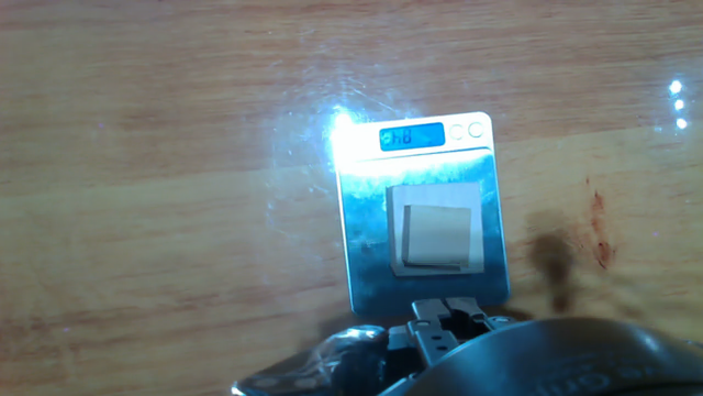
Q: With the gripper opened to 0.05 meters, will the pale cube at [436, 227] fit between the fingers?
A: Yes.
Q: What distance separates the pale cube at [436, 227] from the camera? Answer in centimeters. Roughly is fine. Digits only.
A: 25
